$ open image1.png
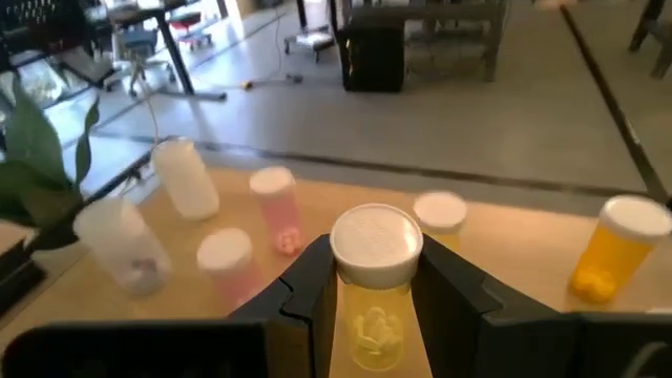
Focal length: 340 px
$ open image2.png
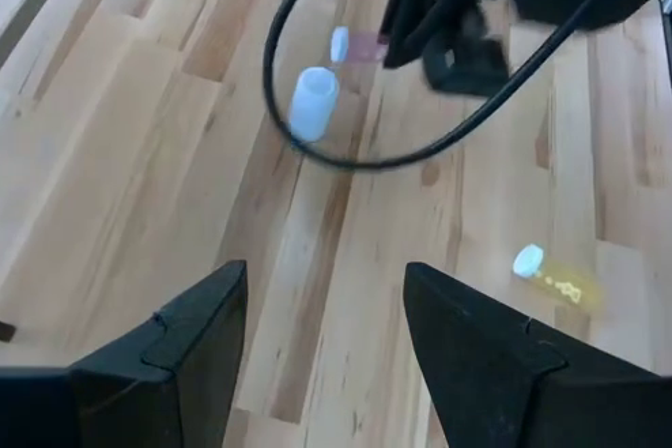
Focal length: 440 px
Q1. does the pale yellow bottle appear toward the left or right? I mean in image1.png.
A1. right

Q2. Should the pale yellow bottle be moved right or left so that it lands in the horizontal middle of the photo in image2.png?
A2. left

